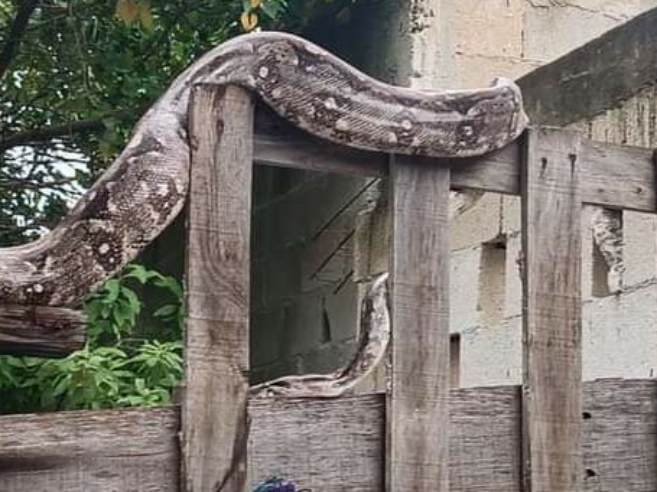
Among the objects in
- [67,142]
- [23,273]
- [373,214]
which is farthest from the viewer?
[67,142]

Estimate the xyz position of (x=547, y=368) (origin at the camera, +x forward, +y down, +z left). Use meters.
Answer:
(2.52, 0.23, -0.41)

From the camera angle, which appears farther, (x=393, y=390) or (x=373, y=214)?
(x=373, y=214)

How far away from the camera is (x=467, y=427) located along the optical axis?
248 cm

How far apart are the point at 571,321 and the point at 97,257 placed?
2.90 feet

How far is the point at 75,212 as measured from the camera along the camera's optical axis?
7.86 ft

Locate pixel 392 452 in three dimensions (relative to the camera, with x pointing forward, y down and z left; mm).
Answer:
(2392, 363, -112)

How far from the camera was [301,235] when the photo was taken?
21.9 feet

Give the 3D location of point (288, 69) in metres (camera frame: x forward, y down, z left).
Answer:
(2.47, -0.32, 0.07)

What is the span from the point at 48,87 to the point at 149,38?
71 centimetres

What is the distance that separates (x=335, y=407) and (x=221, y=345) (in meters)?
0.24

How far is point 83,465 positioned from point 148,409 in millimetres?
145

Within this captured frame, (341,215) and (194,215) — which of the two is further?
(341,215)

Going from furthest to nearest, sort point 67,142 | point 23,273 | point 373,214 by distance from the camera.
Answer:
point 67,142 → point 373,214 → point 23,273

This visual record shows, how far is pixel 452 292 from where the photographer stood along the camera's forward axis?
18.2ft

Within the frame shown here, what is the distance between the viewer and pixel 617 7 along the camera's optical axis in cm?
628

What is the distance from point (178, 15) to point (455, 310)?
7.70 feet

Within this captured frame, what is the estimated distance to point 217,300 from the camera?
7.67ft

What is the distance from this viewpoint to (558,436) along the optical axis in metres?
2.51

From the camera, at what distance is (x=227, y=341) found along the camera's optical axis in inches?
91.7

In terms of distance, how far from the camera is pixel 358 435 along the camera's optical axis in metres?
2.41

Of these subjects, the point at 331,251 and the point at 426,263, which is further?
the point at 331,251

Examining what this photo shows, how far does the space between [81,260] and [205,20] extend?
4758 mm
